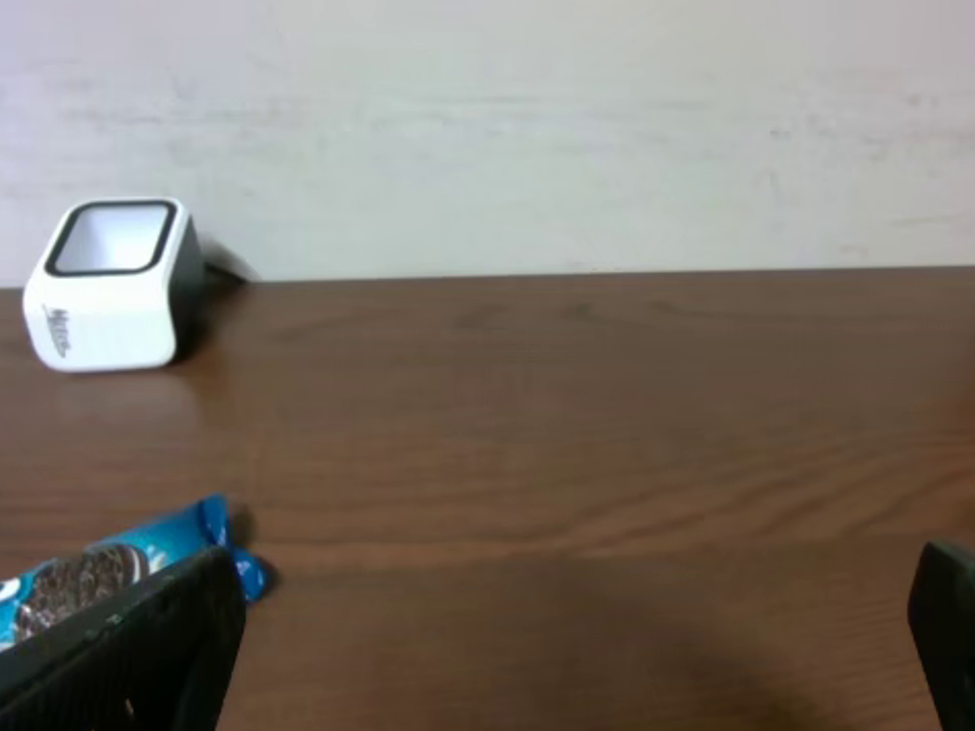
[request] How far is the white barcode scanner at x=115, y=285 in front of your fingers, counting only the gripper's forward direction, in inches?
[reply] 12.8 inches
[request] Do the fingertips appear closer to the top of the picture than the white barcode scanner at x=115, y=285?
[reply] no
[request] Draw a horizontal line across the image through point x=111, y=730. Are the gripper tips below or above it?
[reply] above
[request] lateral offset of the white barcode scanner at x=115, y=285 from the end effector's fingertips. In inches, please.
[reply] left by 11.3 inches
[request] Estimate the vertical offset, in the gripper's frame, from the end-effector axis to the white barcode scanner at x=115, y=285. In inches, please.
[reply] down by 2.2 inches
